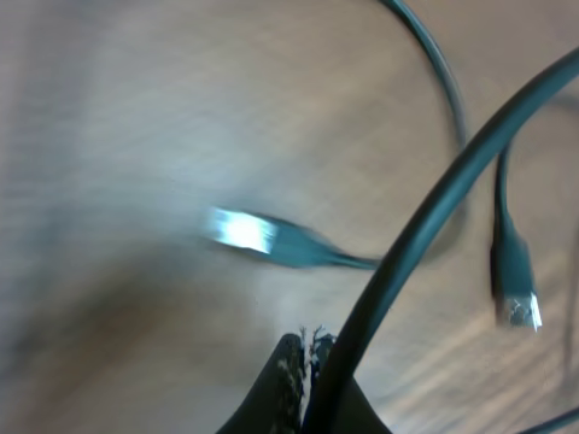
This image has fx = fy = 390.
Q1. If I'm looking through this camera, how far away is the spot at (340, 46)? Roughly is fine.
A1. 7 inches

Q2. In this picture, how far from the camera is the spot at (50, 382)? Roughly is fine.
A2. 5 inches

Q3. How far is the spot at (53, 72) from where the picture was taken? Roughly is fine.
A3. 6 inches

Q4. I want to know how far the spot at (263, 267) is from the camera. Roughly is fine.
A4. 6 inches

